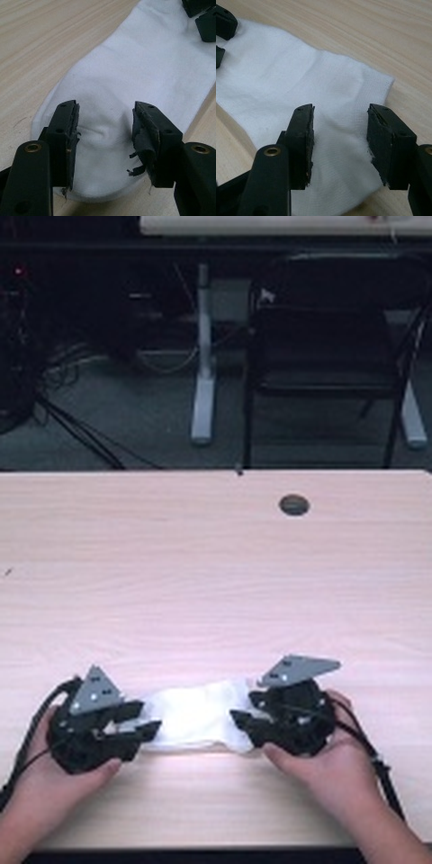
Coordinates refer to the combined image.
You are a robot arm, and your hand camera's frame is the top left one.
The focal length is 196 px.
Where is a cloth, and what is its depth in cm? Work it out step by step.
Position in the image: (149, 77)
Edge pixels: (93, 49), (184, 133)
Size in the image = √((184 − 93)² + (133 − 49)²) = 124 px
Physical size ≈ 7.5 cm
Distance = focal length × physical size ÷ size in the image = 196 × 7.5 ÷ 124 = 11.9 cm
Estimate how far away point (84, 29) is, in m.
0.16
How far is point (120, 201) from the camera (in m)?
0.09
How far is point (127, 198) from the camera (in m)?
0.09
